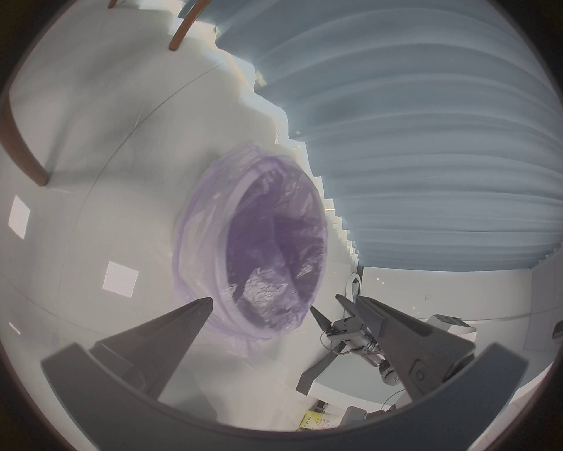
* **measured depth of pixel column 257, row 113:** 18.7 inches.
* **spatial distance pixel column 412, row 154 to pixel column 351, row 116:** 11.0 inches.
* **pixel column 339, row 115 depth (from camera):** 15.8 inches.
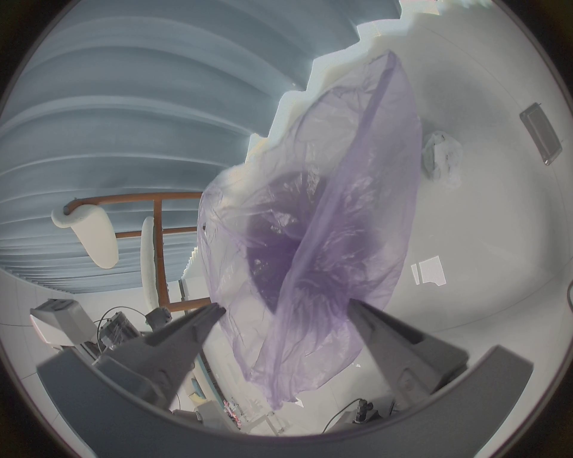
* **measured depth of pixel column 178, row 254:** 57.6 inches.
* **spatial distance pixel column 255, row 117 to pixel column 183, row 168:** 14.9 inches.
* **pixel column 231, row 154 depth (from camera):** 23.4 inches.
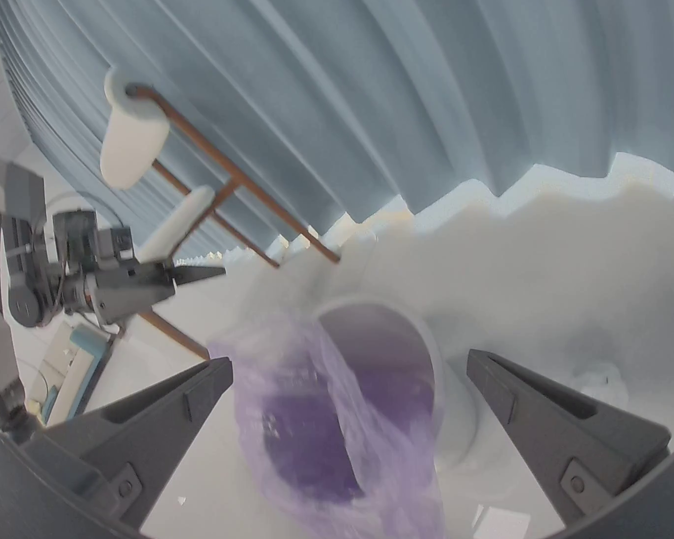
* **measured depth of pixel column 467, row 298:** 18.0 inches.
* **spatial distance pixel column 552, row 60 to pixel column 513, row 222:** 12.9 inches.
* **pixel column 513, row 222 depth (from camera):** 18.5 inches.
